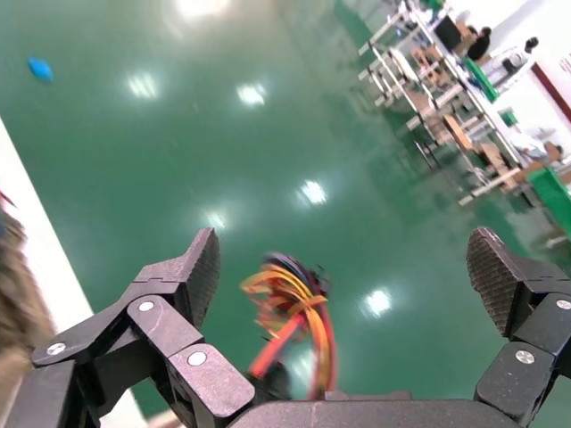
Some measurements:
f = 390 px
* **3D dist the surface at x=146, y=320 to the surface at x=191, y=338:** 14 millimetres
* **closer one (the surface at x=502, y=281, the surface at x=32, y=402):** The surface at x=32, y=402
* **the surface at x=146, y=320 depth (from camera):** 96 millimetres
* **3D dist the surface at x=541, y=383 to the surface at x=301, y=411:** 46 millimetres
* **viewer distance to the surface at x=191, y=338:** 89 millimetres
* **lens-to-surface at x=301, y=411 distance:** 66 millimetres
